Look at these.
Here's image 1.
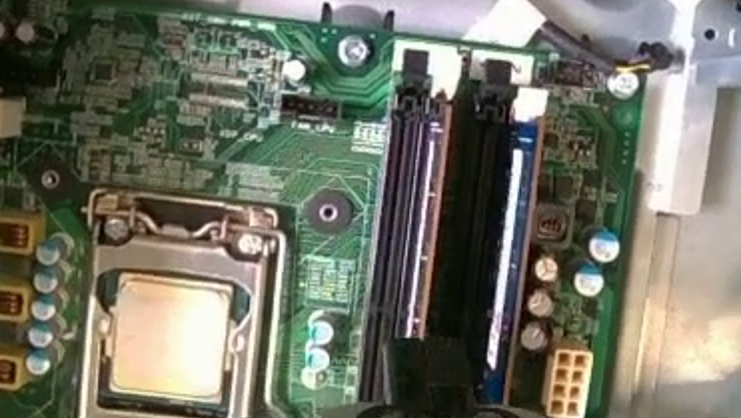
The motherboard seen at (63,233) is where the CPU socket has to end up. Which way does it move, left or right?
left
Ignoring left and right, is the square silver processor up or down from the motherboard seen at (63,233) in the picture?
down
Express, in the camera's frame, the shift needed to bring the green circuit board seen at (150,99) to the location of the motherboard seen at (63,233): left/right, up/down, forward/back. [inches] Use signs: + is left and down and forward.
[+0.9, +1.4, +0.0]
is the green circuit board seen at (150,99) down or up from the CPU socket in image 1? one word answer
up
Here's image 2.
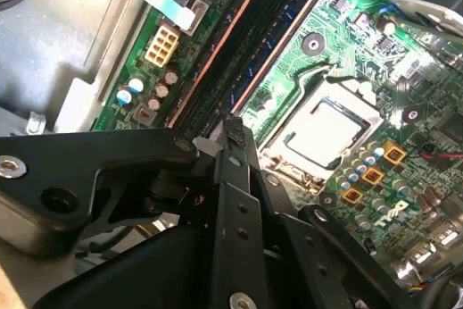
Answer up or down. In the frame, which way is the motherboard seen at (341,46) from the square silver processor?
up
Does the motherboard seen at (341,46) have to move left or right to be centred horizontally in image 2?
left
